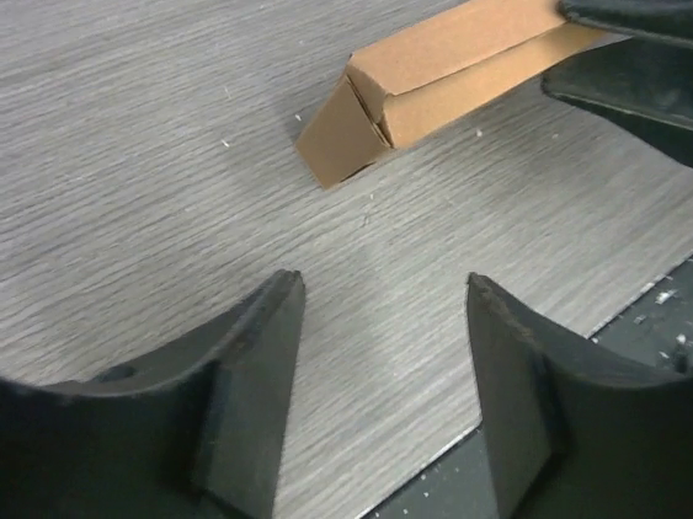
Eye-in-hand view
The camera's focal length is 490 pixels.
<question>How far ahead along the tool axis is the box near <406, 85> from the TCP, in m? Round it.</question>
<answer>Close to 0.04 meters.</answer>
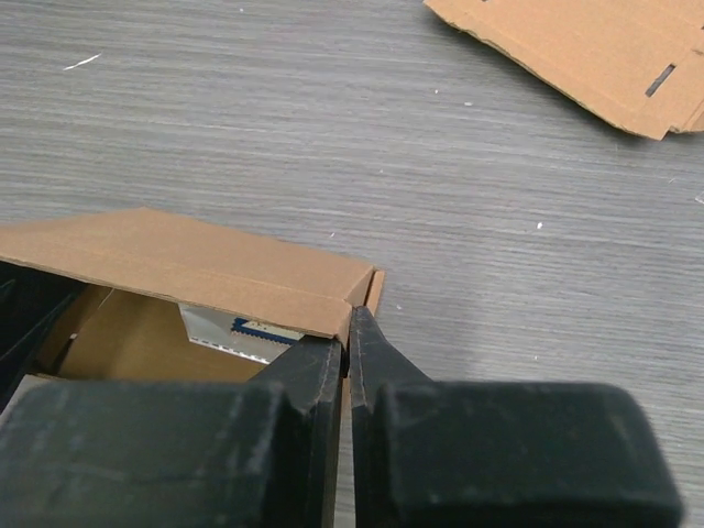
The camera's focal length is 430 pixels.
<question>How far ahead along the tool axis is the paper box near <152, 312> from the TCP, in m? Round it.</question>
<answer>Close to 0.04 meters.</answer>
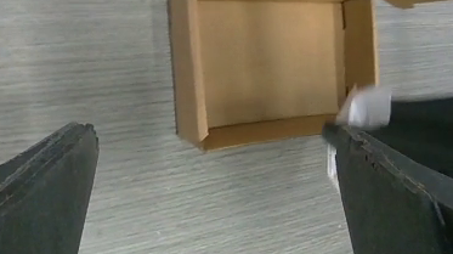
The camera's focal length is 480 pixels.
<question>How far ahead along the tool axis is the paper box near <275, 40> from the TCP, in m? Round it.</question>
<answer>Close to 0.13 meters.</answer>
